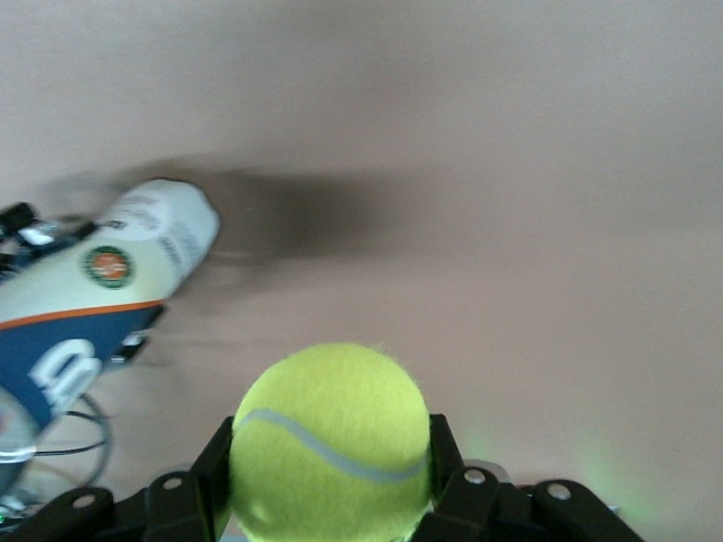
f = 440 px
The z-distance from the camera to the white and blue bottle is 23.4 cm.
